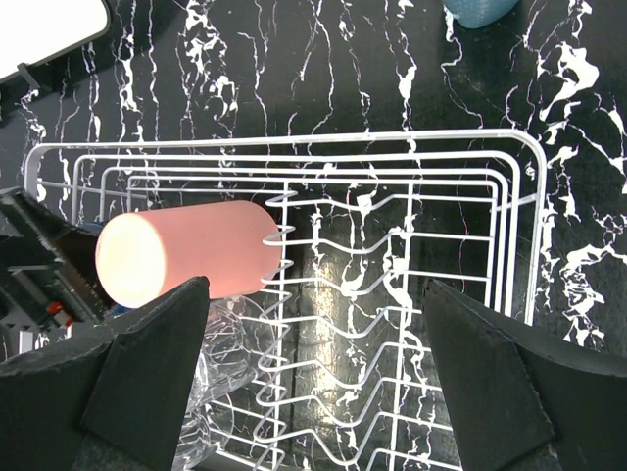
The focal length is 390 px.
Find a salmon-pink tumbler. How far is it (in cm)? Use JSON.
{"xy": [149, 250], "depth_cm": 23.3}
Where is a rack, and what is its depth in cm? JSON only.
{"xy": [370, 412], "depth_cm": 34.3}
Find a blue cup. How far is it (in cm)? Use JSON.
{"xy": [473, 14], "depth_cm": 28.5}
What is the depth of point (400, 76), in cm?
33.1
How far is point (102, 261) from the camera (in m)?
0.25
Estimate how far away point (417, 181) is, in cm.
32.6
